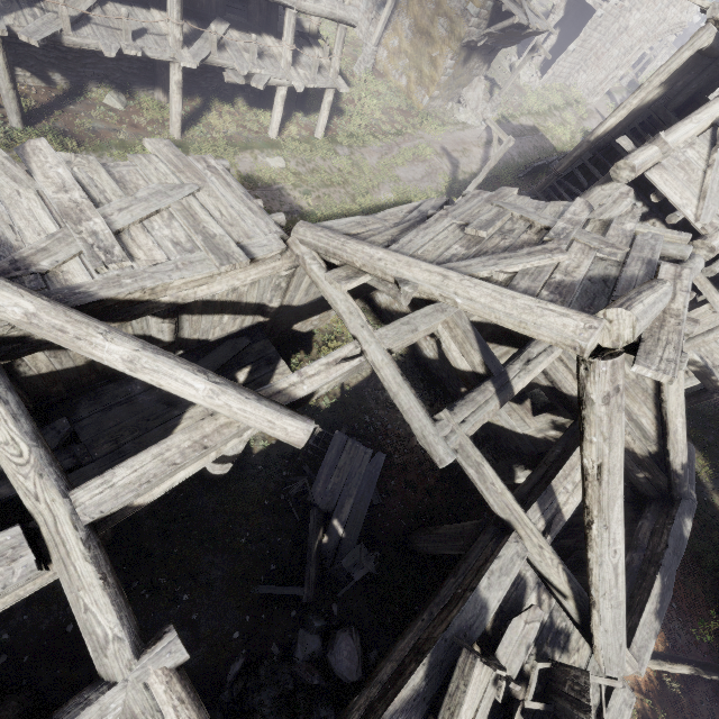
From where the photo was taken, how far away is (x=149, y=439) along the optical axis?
22.7 ft

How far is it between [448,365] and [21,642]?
1140cm

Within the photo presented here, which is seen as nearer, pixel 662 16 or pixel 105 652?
pixel 105 652

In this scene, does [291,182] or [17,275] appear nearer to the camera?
[17,275]

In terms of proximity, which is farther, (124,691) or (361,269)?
(361,269)

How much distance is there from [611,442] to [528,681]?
365 cm

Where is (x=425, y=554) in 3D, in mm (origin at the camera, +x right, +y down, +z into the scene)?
(1548, 4592, 8469)

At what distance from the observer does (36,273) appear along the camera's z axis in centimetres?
458

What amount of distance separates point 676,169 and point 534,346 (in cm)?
563

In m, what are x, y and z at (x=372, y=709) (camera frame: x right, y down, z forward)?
(0.15, 4.11, 4.22)

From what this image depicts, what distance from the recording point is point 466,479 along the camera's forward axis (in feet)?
32.8

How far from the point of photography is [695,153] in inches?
344

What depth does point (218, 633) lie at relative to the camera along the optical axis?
22.9 feet

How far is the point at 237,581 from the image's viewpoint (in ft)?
24.8

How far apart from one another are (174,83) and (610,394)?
16.1 m

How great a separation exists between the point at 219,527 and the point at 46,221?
6420mm

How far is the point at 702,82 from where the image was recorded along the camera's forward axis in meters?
13.9

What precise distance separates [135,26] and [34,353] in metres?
12.9

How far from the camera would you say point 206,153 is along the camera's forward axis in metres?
14.1

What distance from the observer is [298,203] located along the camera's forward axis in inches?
588

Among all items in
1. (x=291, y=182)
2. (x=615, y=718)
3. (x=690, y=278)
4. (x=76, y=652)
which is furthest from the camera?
(x=291, y=182)

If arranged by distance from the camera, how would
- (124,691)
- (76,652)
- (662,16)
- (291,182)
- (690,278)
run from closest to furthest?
(124,691) → (690,278) → (76,652) → (291,182) → (662,16)

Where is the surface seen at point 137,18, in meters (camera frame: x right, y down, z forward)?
(-7.25, -11.14, 11.74)
